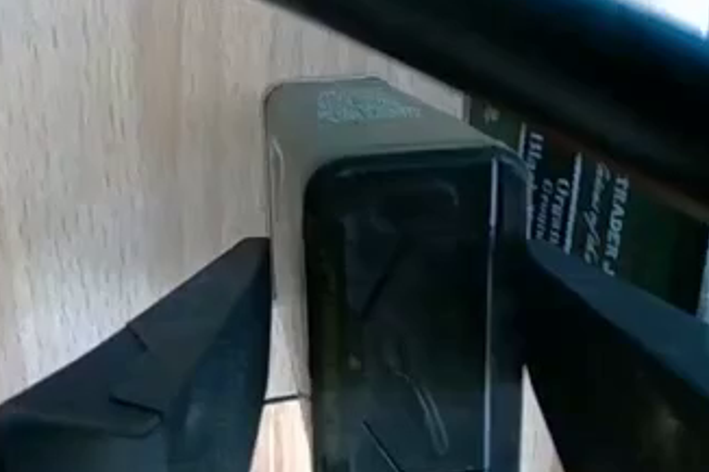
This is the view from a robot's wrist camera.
fingertips → the dark square jar at <403, 305> (centimetres): 1.4
